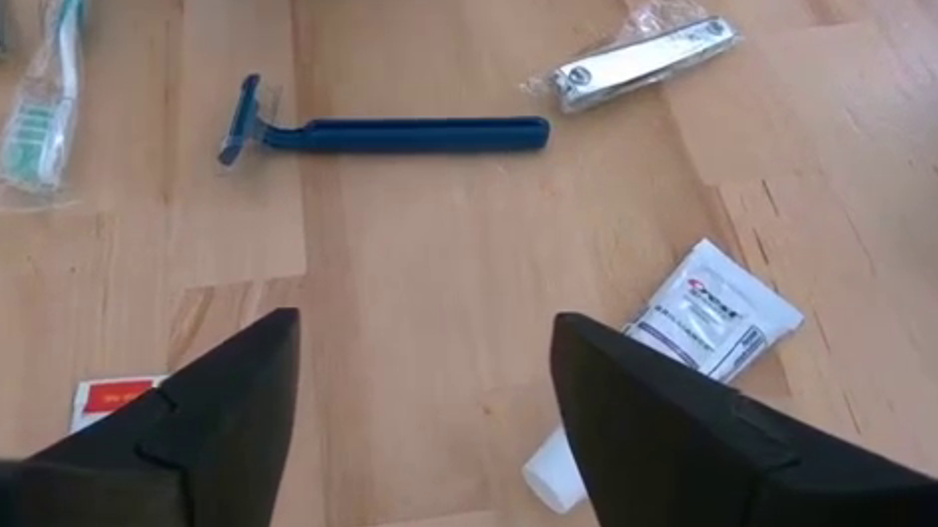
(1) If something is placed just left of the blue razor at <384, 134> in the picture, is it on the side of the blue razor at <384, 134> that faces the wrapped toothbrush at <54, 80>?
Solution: Yes
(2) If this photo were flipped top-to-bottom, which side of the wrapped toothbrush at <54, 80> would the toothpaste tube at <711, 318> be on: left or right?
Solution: Right
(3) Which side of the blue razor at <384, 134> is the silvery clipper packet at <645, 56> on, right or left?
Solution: Right
